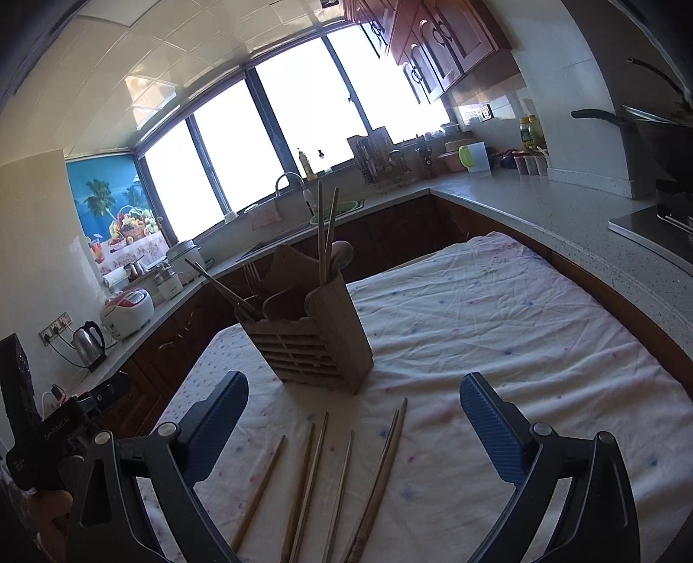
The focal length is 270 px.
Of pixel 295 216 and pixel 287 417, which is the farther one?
pixel 295 216

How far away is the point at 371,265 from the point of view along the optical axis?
138.7cm

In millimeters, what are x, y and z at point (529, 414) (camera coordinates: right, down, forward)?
(161, 106, 186)

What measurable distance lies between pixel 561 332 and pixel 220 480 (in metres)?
0.446

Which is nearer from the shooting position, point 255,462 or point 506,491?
point 506,491

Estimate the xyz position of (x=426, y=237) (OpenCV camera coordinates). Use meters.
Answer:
(0.379, -0.304, 1.298)

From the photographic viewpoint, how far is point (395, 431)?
240mm

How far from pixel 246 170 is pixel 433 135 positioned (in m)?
1.450

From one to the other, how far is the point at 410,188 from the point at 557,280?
1184 millimetres

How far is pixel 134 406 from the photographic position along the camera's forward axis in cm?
77.4

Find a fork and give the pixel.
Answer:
(251, 273)

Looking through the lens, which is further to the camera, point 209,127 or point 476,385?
point 209,127

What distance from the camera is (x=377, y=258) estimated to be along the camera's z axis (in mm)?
1368

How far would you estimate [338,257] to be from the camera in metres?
0.295

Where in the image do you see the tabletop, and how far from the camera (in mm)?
(498, 325), 308 mm

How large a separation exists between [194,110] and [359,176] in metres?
1.593

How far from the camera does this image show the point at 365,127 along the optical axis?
1675 mm

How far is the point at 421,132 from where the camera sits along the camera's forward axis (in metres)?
1.644

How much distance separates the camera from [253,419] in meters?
0.327
